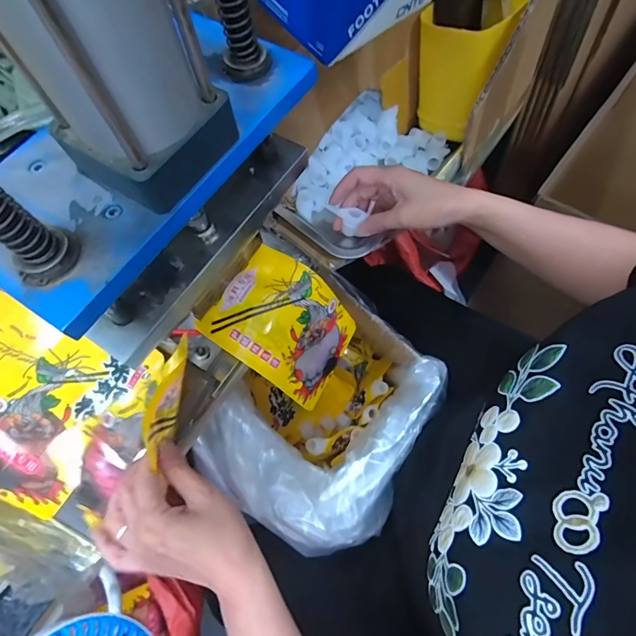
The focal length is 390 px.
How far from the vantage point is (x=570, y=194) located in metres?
1.242

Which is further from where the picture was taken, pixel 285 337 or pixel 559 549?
pixel 285 337

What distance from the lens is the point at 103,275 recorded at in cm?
20.6

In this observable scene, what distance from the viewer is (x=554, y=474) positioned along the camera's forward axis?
224 millimetres

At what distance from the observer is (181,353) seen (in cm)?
38.1

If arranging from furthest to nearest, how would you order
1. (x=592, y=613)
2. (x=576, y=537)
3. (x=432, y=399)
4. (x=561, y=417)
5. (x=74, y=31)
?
(x=432, y=399), (x=561, y=417), (x=576, y=537), (x=592, y=613), (x=74, y=31)

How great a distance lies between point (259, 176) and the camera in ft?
1.098

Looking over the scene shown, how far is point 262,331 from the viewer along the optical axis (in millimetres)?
379

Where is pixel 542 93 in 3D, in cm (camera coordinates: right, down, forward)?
(45.4, -45.3, 78.4)

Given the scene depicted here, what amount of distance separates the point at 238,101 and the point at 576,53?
0.773 m

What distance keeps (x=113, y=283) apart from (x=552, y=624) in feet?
0.898

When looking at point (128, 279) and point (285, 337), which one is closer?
point (128, 279)

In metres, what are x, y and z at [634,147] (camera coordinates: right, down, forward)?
(0.845, -0.455, 1.036)

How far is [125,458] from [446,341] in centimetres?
43.3

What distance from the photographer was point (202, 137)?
22.0 centimetres

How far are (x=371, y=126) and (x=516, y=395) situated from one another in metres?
0.377

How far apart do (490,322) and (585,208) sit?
98.1cm

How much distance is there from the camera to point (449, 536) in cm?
24.2

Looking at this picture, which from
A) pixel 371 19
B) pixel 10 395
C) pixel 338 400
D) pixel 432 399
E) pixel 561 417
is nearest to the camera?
pixel 561 417

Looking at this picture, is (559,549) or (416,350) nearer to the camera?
(559,549)

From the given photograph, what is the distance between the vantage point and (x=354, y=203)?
0.444m

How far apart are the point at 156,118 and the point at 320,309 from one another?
0.831ft

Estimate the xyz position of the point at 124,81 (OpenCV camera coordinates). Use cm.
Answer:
(-8.6, -10.5, 17.2)
